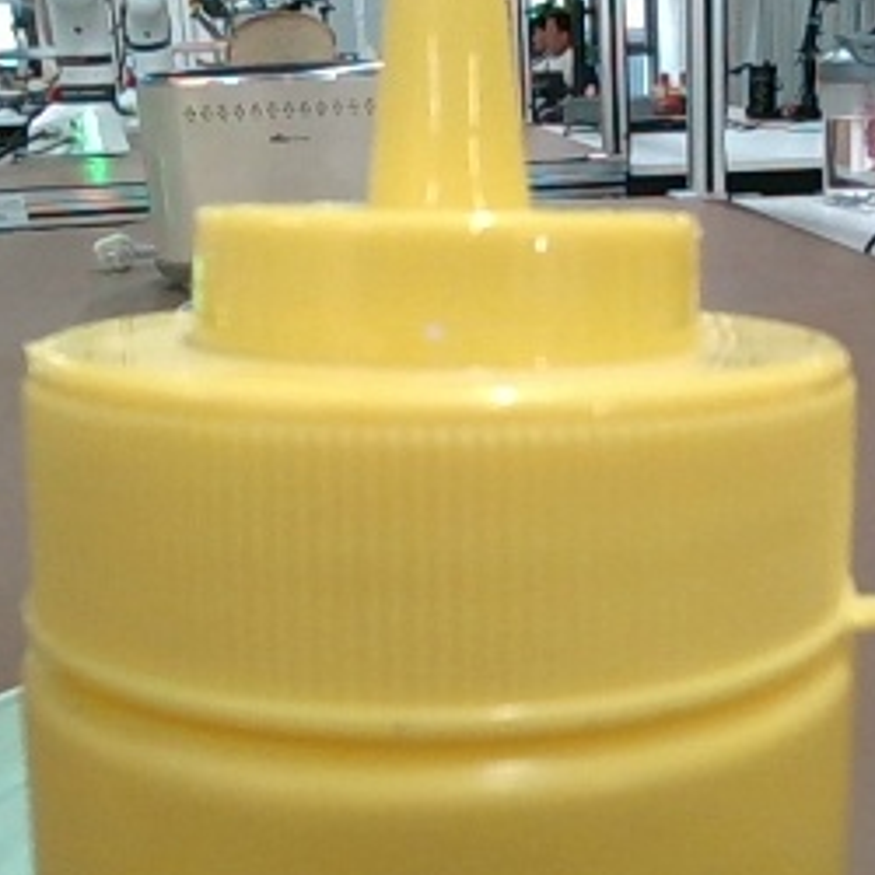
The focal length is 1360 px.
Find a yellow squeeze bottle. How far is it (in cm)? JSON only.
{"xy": [435, 740], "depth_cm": 8.0}
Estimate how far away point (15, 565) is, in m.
0.530
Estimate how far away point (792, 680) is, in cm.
9.0
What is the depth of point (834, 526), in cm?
9.2
